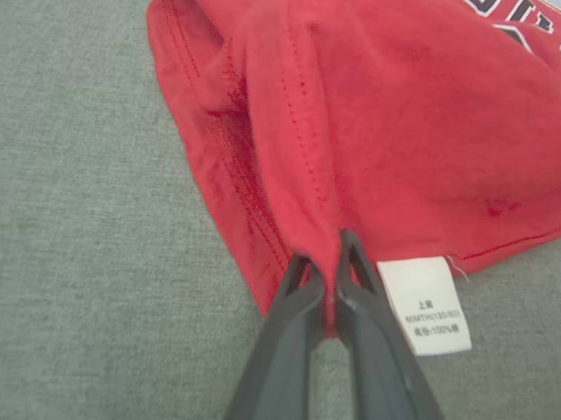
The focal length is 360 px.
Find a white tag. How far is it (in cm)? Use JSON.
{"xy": [419, 280], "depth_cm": 13.0}
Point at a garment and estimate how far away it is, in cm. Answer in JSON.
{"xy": [408, 108], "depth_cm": 13.4}
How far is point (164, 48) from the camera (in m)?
0.155
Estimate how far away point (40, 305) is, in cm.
10.2
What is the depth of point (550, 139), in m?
0.152
